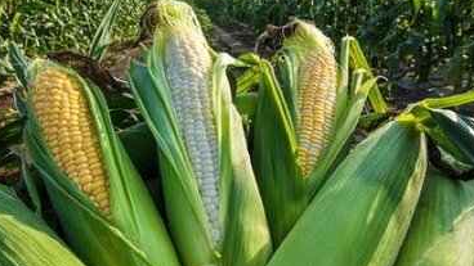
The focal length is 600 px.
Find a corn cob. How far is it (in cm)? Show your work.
Pixel: (195, 115)
Opposite edges: (182, 27), (218, 243)
Apparent size = √((218 - 182)² + (243 - 27)²) = 219 px
True size ≈ 15.5 cm
Distance = focal length × true size / apparent size = 600 × 15.5 / 219 = 42.5 cm
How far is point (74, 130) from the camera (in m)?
0.388
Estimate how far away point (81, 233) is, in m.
0.350
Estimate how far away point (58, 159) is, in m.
0.379
